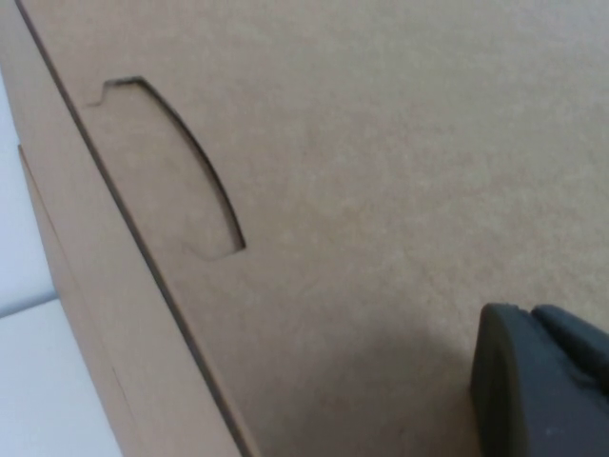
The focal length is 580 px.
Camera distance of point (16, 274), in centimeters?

Around 43 centimeters.

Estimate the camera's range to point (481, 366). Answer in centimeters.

About 11 centimeters.

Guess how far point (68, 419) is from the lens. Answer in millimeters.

Around 380 millimeters.

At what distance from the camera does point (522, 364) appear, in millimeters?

Point (522, 364) sits about 84 millimeters away.

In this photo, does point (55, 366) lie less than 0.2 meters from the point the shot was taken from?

Nope

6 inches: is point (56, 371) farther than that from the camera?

Yep

